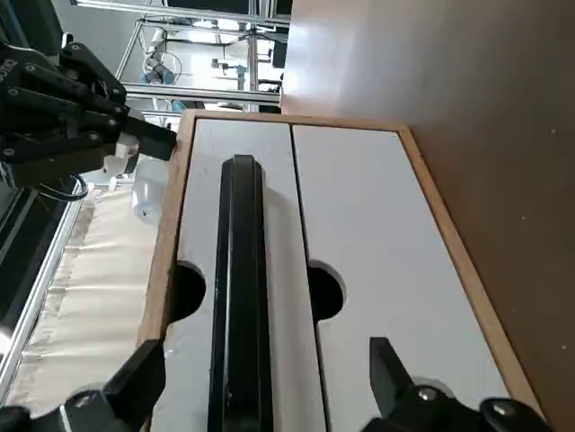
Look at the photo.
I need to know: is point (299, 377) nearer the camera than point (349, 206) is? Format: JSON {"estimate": true}
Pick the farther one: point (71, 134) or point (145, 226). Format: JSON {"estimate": "point (145, 226)"}
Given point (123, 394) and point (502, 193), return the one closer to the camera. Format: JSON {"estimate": "point (123, 394)"}
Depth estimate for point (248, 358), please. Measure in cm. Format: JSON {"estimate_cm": 14.8}
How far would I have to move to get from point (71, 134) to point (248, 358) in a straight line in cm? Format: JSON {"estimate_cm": 20.8}
